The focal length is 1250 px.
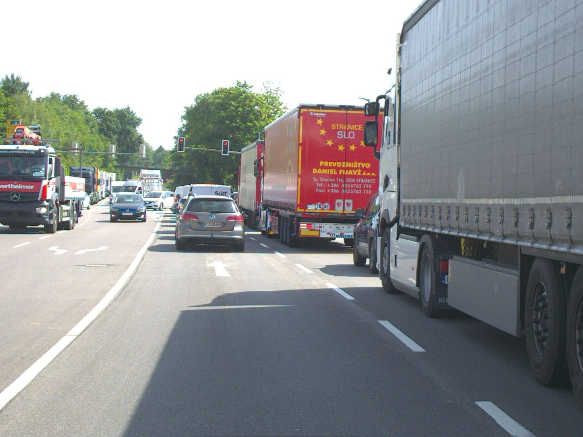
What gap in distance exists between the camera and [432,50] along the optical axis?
15818 millimetres

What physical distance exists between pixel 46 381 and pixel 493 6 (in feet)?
17.5

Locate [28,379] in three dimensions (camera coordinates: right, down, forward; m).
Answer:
(-2.15, 1.31, 10.23)

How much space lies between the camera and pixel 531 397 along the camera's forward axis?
9.67 m

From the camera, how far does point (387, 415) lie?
28.6 feet

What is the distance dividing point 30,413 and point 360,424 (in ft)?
7.53

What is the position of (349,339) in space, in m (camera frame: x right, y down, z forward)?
(0.62, 1.30, 13.45)

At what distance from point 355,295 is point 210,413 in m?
10.2

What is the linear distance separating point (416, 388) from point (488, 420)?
59.4 inches

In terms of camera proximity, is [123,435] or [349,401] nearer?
[123,435]

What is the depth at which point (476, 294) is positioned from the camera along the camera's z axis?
13.1 meters

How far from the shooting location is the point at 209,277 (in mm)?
22392

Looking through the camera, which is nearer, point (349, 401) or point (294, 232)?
point (349, 401)

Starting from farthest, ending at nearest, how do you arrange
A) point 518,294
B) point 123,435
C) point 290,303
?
point 290,303 > point 518,294 > point 123,435

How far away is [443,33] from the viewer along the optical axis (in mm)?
15057

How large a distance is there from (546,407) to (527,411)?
0.23 metres

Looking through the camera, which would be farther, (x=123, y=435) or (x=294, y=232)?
(x=294, y=232)

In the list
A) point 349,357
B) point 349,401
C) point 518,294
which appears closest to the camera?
point 349,401

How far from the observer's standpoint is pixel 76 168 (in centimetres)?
4799

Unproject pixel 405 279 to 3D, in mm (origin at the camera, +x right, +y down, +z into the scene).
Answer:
(1670, 879, 18269)

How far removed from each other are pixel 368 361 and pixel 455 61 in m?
4.13

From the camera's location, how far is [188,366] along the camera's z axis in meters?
11.1

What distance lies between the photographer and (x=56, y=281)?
832 inches
